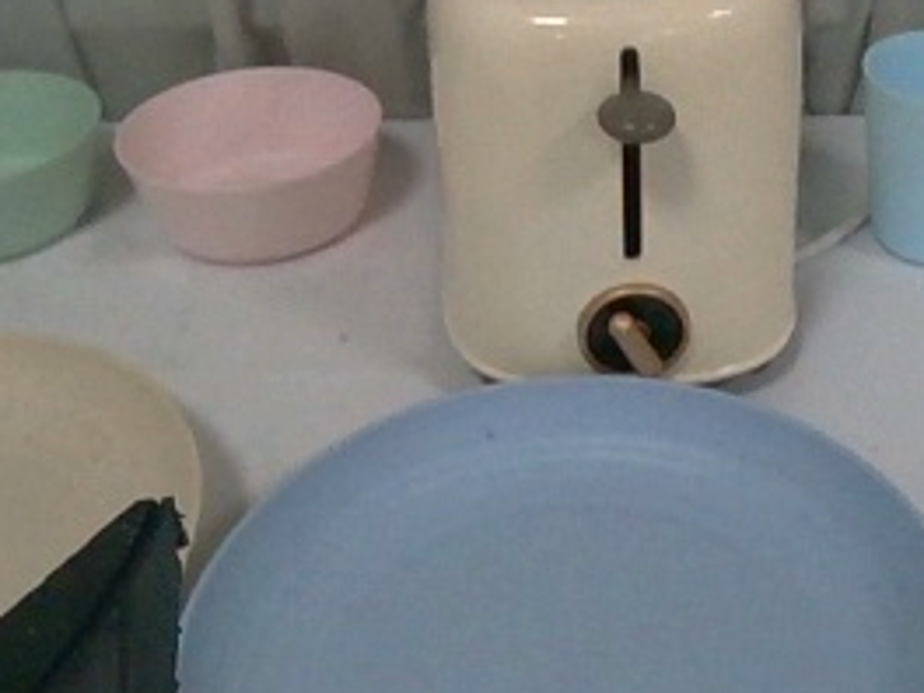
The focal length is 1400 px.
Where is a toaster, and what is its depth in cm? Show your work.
Position in the image: (614, 82)
Opposite edges: (435, 103), (799, 103)
Apparent span = 799 − 435 = 364 px
Actual span ≈ 12.6 cm
Depth = focal length × actual span / apparent span = 1400 × 12.6 / 364 = 48.5 cm
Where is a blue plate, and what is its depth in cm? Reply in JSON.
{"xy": [582, 684], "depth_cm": 40.6}
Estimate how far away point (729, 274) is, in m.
0.50
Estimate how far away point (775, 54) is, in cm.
46.9
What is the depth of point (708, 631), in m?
0.42
